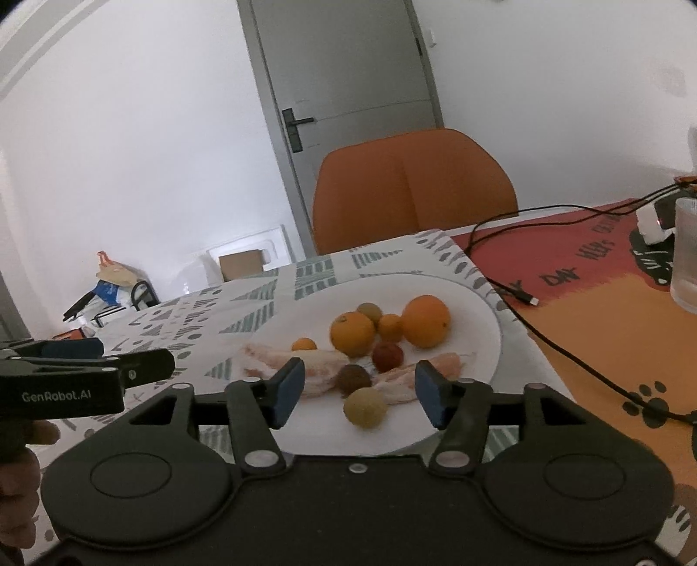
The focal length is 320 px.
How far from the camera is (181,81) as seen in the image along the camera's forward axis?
49.37 inches

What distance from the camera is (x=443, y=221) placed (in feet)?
2.393

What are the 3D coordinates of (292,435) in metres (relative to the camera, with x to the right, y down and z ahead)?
(-0.041, 0.090, 0.182)

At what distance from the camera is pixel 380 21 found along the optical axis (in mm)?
1243

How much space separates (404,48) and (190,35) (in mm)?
1139

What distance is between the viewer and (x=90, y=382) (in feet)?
0.337

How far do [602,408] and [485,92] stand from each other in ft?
3.982

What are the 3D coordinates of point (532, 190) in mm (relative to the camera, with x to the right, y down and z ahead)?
(588, -329, 957)

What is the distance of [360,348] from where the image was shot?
25.8cm

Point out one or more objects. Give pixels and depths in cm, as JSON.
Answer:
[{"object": "yellow-green fruit", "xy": [365, 408], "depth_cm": 19.5}, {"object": "red mat", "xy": [580, 261], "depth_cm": 32.8}]

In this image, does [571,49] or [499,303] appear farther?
[571,49]

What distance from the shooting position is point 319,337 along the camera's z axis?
29.1 cm

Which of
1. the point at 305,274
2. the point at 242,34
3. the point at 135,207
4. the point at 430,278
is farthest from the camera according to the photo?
the point at 135,207

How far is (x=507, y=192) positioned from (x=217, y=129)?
142.2cm

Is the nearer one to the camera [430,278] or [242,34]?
[430,278]

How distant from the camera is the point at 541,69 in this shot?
646 millimetres

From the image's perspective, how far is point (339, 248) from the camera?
26.59 inches

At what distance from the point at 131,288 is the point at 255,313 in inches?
64.27
